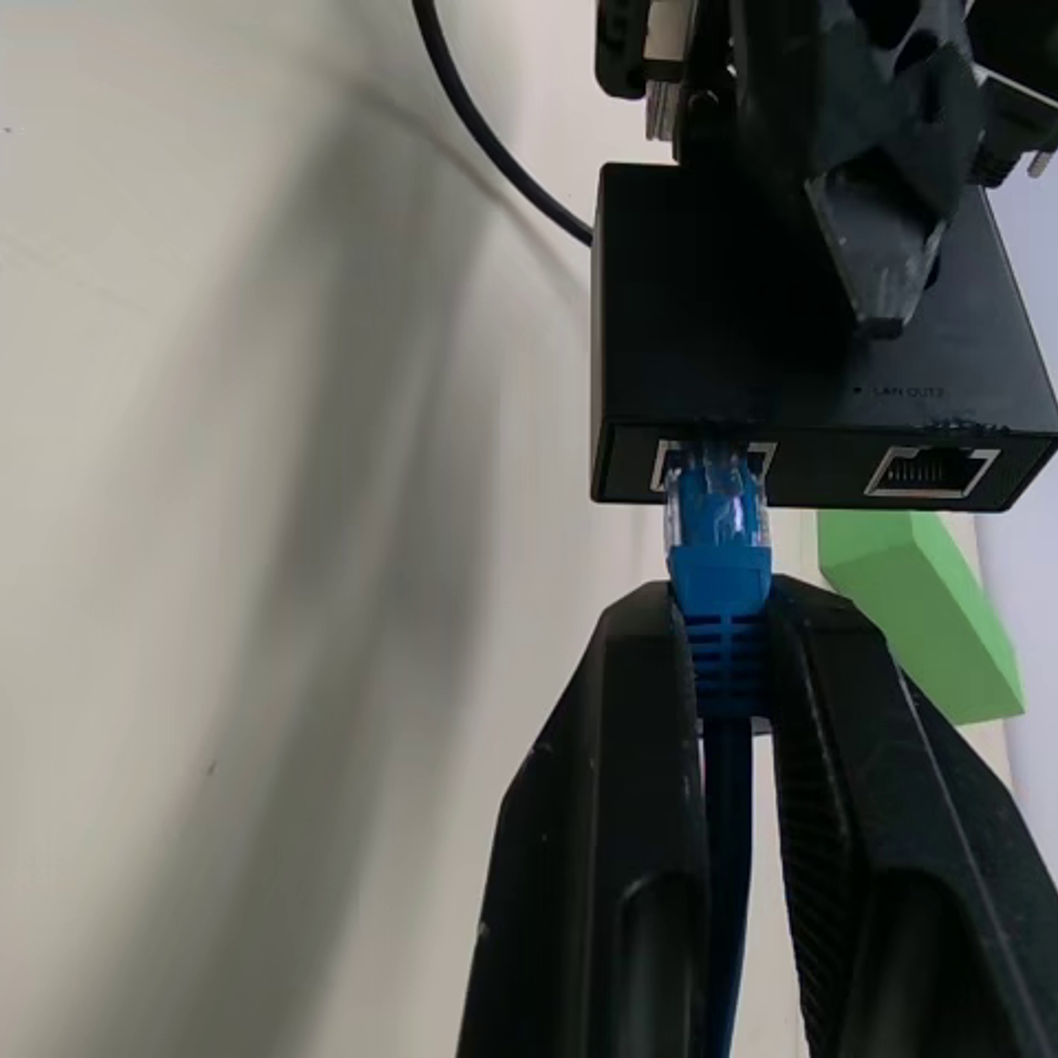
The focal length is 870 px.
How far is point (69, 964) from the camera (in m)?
0.11
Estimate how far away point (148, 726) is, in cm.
12.9
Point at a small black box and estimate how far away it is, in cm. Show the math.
Location: (717, 336)
Edge pixels: (593, 332), (1036, 346)
Size in the image = sqrt((1036 - 593)^2 + (346 - 332)^2) = 443 px
Actual size: about 5.5 cm
Depth = focal length * actual size / size in the image = 870 * 5.5 / 443 = 10.8 cm
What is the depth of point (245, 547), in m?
0.15
